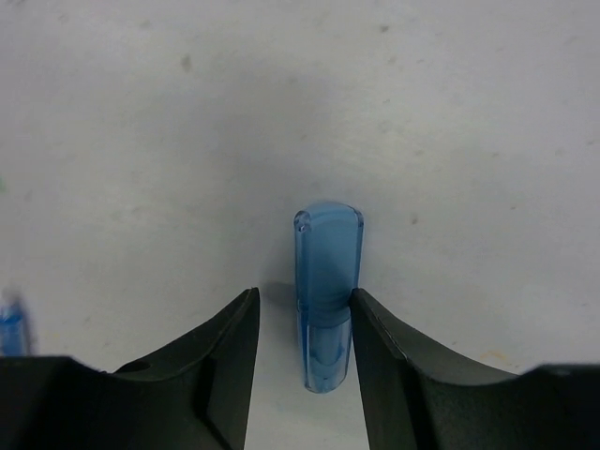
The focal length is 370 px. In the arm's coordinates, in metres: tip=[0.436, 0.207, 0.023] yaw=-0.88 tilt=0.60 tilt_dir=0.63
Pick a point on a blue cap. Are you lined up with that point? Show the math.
Blue cap: pixel (328, 229)
Where the gripper would land if lowered straight down: (304, 275)
Error right in the picture: about 0.009 m
Error up in the picture: about 0.020 m
Picture right, in the arm's axes = (cos(yaw), sin(yaw)) = (cos(-0.88), sin(-0.88)) = (0.637, -0.771)
Picture up, in the arm's axes = (-sin(yaw), cos(yaw)) = (0.771, 0.637)
Move = error right * picture right + error up * picture up = 0.009 * (0.637, -0.771) + 0.020 * (0.771, 0.637) = (0.021, 0.006) m
New position = tip + move = (0.436, 0.207) + (0.021, 0.006) = (0.457, 0.213) m
Distance to move = sqrt(0.021^2 + 0.006^2) = 0.022 m
Lined up (within 0.02 m)? 0.022 >= 0.02, so no
